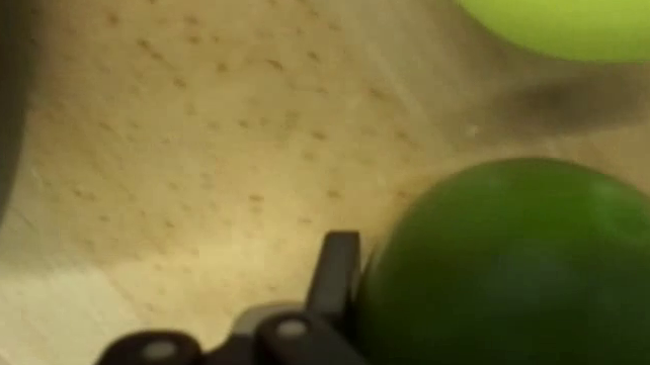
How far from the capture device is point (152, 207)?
0.177 metres

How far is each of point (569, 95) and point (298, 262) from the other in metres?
0.071

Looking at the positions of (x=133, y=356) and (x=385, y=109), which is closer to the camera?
(x=133, y=356)

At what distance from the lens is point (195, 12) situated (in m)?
0.158

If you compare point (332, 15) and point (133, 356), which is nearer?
point (133, 356)

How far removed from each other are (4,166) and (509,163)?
0.091 m

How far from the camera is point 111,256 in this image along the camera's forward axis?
0.607 feet

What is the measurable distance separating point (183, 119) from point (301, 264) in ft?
0.137

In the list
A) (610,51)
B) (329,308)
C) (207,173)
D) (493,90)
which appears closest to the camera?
(610,51)

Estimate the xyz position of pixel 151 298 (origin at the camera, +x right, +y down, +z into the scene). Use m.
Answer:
(-0.043, 0.029, 0.187)

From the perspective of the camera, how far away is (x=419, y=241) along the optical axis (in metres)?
0.129

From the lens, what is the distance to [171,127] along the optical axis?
0.554 ft

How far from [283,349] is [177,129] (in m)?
0.074

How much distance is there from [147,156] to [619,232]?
0.104 m

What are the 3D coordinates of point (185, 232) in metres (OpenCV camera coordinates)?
(-0.032, 0.012, 0.178)

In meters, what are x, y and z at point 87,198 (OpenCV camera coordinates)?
(-0.055, 0.004, 0.180)

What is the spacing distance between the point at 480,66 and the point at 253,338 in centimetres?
7.1

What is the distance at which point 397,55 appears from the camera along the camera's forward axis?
0.152 m

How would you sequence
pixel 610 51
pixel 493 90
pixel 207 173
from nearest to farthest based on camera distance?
1. pixel 610 51
2. pixel 493 90
3. pixel 207 173

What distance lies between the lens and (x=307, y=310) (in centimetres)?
12.1

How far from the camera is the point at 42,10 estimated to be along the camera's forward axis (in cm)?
16.5

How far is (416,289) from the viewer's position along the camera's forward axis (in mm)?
124
